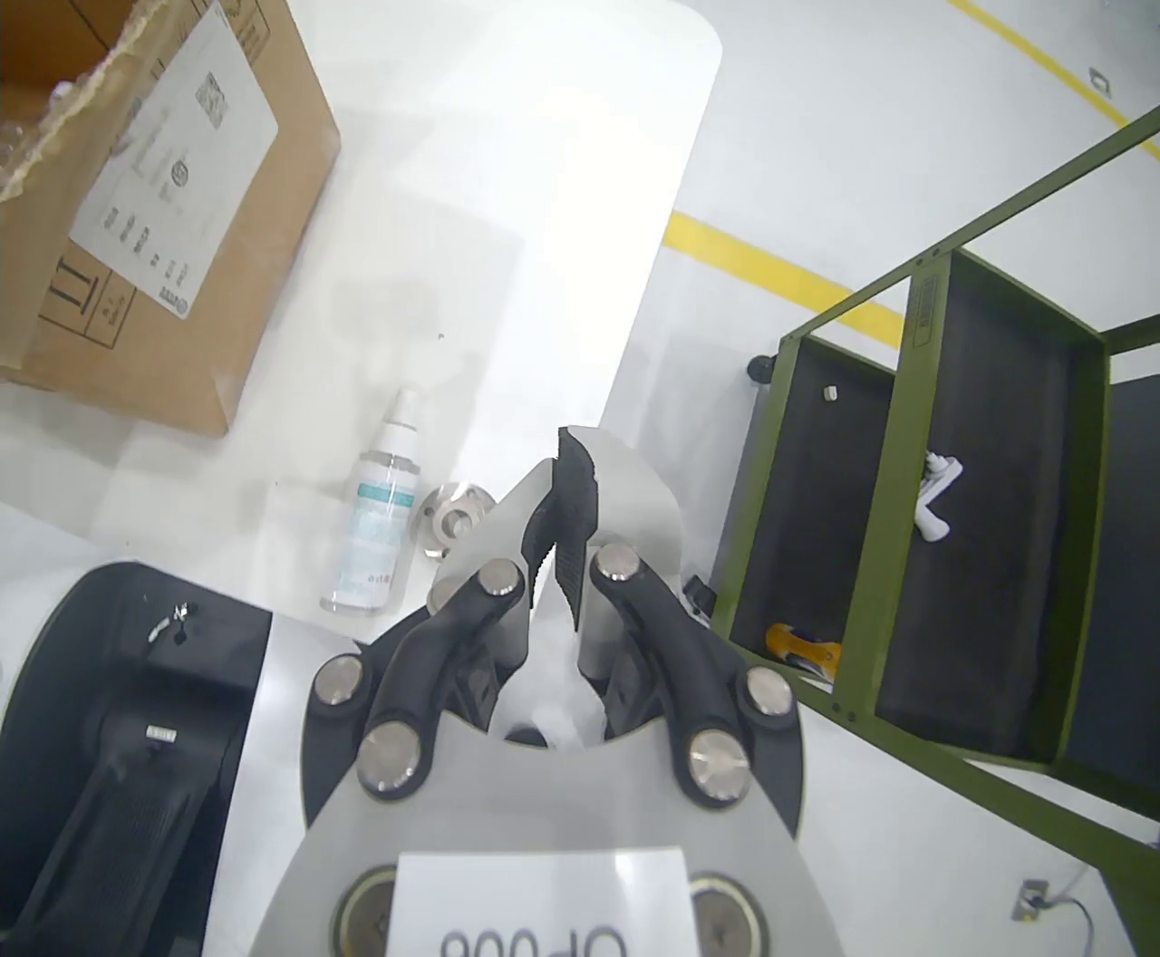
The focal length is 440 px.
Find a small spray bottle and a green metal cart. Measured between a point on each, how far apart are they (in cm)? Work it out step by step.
Small spray bottle: at (376, 524), depth ≈ 25.8 cm
Green metal cart: at (951, 543), depth ≈ 57.9 cm
Difference in the image plane ≈ 67.7 cm
Depth difference = 57.9 − 25.8 = 32.1 cm
Total distance = √(difference in the image plane² + depth difference²) = √(67.7² + 32.1²) = 74.9 cm
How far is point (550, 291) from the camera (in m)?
0.33
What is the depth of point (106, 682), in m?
0.58
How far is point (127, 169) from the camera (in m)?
0.15
